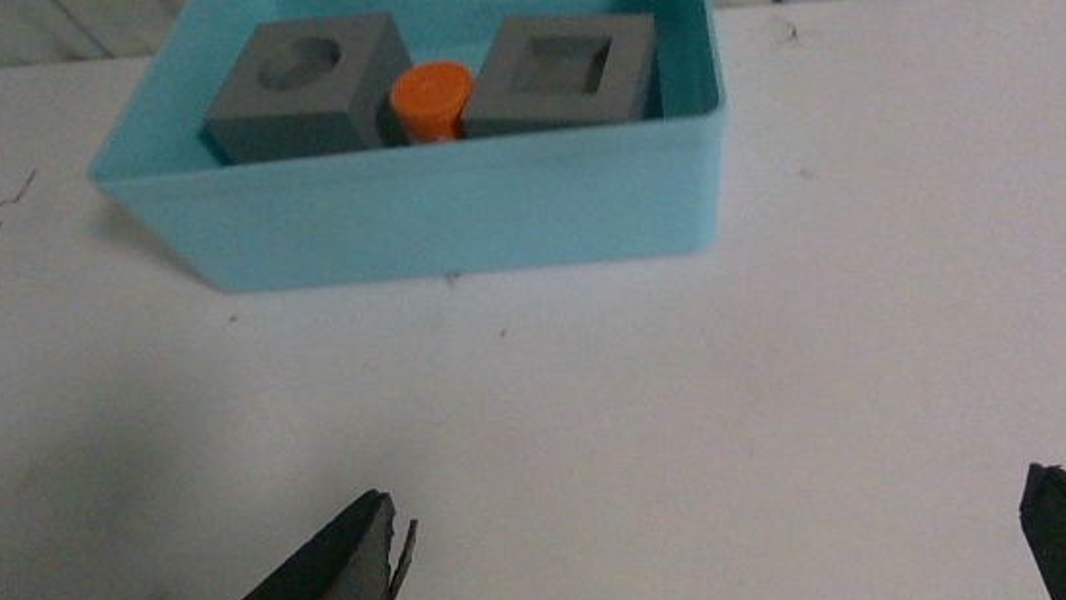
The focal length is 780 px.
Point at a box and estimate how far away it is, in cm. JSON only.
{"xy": [453, 225], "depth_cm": 40.8}
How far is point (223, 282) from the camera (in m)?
0.451
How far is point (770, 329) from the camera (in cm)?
40.7
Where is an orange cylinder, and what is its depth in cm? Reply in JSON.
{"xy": [428, 96], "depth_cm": 41.3}
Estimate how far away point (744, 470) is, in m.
0.365
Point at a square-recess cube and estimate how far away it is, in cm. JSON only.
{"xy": [555, 73], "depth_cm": 42.6}
